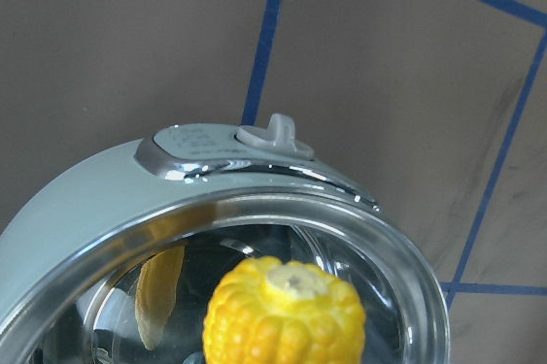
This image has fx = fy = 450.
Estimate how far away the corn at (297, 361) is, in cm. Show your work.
Real size ≈ 4.2 cm
Edges: (207, 361), (358, 361)
Size in pixels = 358 - 207 = 151 px
Depth = focal length × real size / size in pixels = 450 × 4.2 / 151 = 12.5 cm
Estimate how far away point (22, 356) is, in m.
0.16
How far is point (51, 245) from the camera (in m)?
0.16
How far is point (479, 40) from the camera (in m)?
0.35
